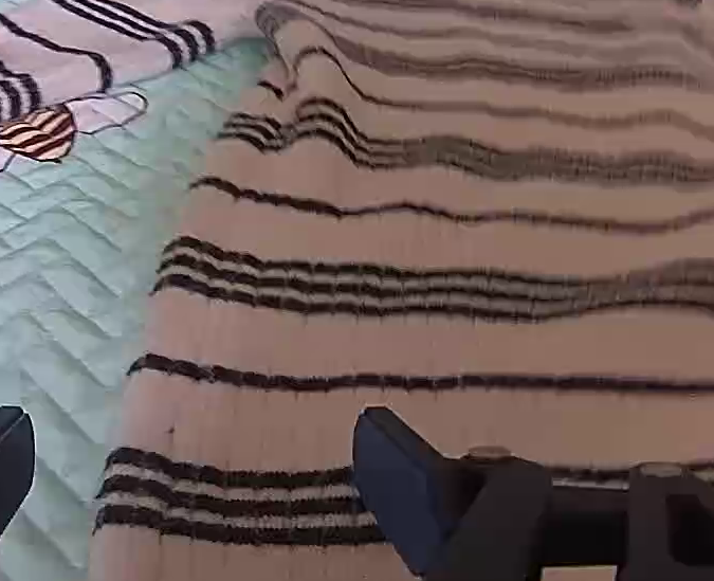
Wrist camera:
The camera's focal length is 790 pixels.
Is it more than 40 centimetres from the camera to the spot at pixel <117, 538>? Format: JSON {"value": false}
Find the depth of the spot at pixel <165, 91>. Use centimetres. Format: JSON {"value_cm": 38}
Compare the depth of the spot at pixel <200, 130> and the spot at pixel <582, 44>; which is closer to the camera? Format: JSON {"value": "spot at pixel <200, 130>"}
The spot at pixel <672, 85> closer than 18 centimetres to the lens? Format: JSON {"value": false}
what depth is the spot at pixel <81, 520> at
Use centimetres. Format: JSON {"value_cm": 20}
